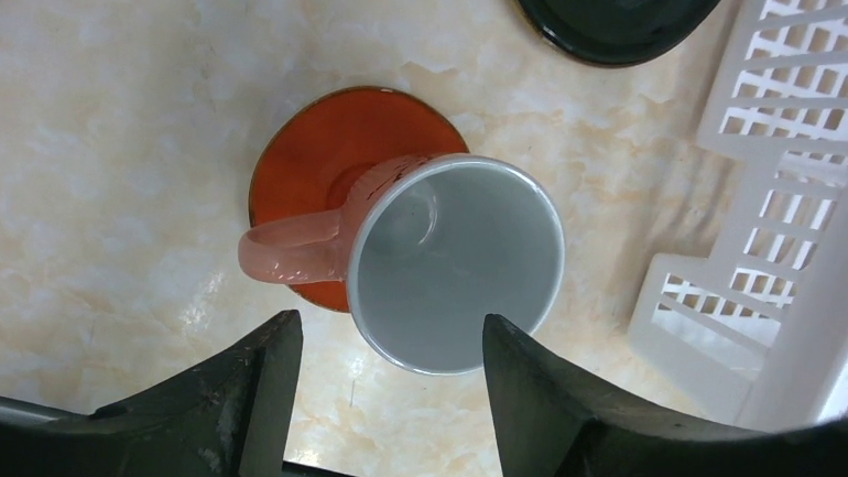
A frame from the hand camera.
To be in line with the white dish rack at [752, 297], the fingertips should slide 0.187 m right.
For the fingertips to be even with the white dish rack, the arm must advance 0.062 m.
